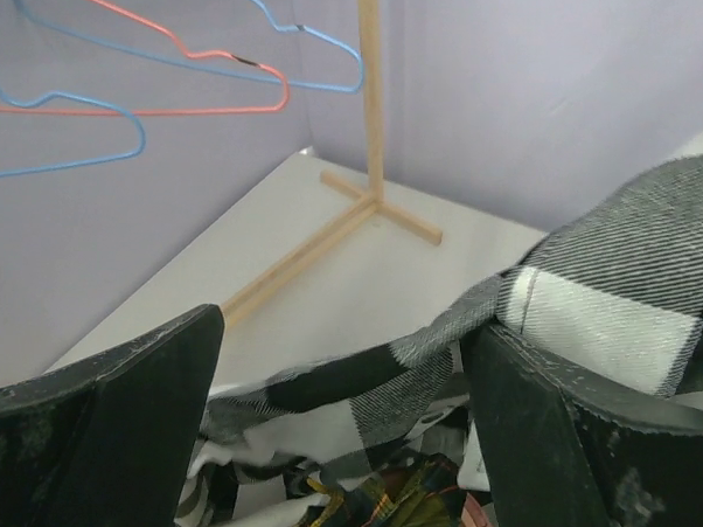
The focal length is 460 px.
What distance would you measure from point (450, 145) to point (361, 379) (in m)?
0.72

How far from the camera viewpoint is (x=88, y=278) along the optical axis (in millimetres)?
649

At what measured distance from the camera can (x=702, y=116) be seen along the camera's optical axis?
0.57m

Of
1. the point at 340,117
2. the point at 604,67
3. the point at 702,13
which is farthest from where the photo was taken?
the point at 340,117

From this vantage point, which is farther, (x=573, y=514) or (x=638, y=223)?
(x=638, y=223)

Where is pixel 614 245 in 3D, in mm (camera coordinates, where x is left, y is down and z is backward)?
(-68, -5, -117)

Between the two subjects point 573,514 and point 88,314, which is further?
point 88,314

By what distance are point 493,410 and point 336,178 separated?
0.80 m

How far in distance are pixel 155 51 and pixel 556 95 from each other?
0.56 meters

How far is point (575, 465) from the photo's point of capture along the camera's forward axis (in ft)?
0.21

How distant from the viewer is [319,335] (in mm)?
645

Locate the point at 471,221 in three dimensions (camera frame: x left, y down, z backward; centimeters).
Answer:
(-20.7, -7.3, -78.6)

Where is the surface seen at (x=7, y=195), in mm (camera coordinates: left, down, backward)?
(391, -77, -518)

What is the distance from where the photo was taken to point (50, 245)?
584mm

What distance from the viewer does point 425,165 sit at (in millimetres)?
850

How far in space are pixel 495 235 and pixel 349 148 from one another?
0.35 metres

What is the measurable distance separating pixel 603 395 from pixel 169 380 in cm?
8.5

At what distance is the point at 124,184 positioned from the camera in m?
0.64

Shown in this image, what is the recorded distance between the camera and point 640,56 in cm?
56.1

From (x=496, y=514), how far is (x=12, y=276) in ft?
2.11

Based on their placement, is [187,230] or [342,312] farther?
[187,230]

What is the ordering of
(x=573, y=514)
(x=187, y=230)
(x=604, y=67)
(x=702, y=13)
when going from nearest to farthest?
(x=573, y=514)
(x=702, y=13)
(x=604, y=67)
(x=187, y=230)

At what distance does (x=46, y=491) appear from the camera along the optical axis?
0.206 feet
